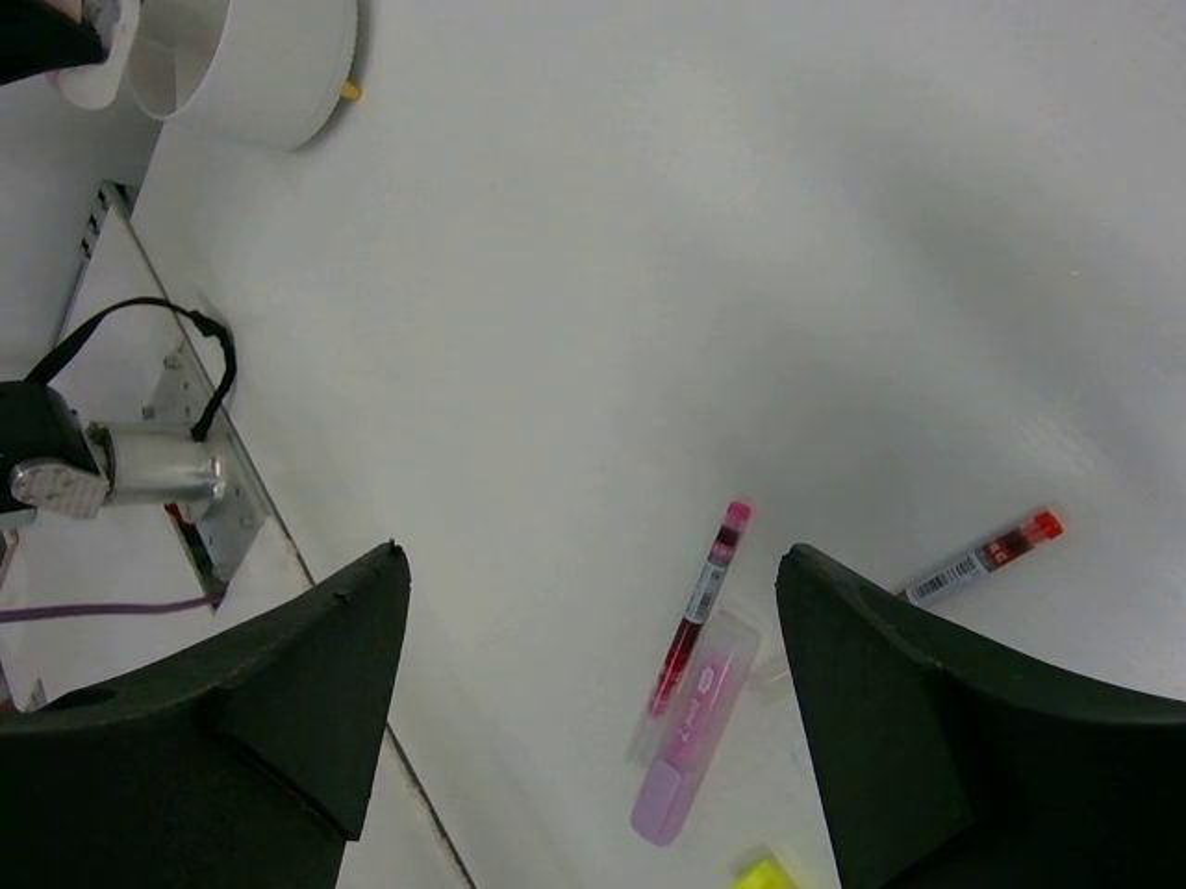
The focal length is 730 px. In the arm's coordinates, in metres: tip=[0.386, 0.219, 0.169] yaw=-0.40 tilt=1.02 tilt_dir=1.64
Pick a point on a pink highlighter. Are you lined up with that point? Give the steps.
Pink highlighter: pixel (714, 680)
Where the gripper would land if it went straight down: (861, 508)
Error right in the image ≈ -0.064 m
Error up in the image ≈ -0.079 m
Image right, in the arm's axes = (cos(yaw), sin(yaw)) = (cos(-0.40), sin(-0.40)) = (0.921, -0.389)
Image up, in the arm's axes = (-sin(yaw), cos(yaw)) = (0.389, 0.921)
Move = error right × image right + error up × image up = -0.064 × (0.921, -0.389) + (-0.079) × (0.389, 0.921) = (-0.090, -0.048) m
Goal = tip + move = (0.386, 0.219) + (-0.090, -0.048) = (0.296, 0.171) m
Distance to move = √((-0.090)² + (-0.048)²) = 0.102 m
Lined up (within 0.02 m)? 0.102 ≥ 0.02, so no
